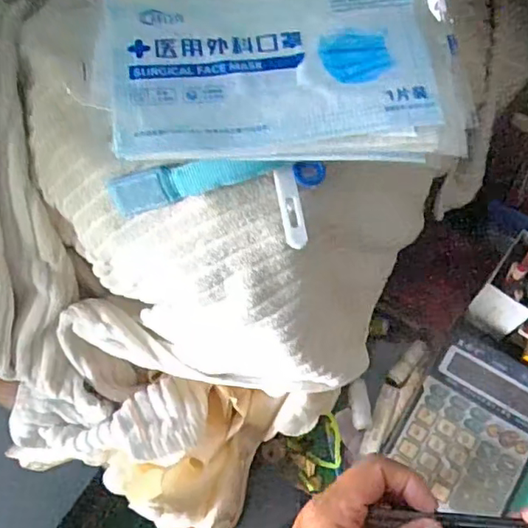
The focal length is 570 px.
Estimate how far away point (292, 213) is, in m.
0.338
